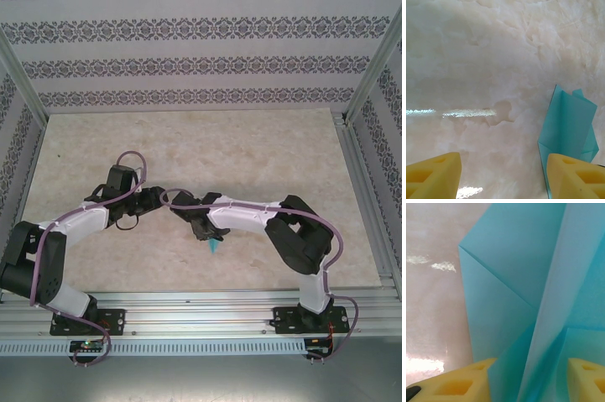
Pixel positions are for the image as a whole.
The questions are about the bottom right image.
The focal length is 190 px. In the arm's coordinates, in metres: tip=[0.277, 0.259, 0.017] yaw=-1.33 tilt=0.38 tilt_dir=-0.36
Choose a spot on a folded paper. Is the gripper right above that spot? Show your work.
Folded paper: pixel (595, 274)
Spot straight below the gripper: (529, 357)
Gap right in the image: about 0.030 m
Gap up in the image: about 0.045 m
Image right, in the arm's axes = (cos(yaw), sin(yaw)) = (cos(-1.33), sin(-1.33)) = (0.238, -0.971)
Image up, in the arm's axes = (-sin(yaw), cos(yaw)) = (0.971, 0.238)
Move = gap right * image right + gap up * image up = 0.030 * (0.238, -0.971) + 0.045 * (0.971, 0.238) = (0.051, -0.018) m
Target = tip + move = (0.277, 0.259) + (0.051, -0.018) = (0.328, 0.241) m
Length of the move = sqrt(0.051^2 + (-0.018)^2) = 0.054 m
Lined up (within 0.02 m)? 0.054 >= 0.02, so no
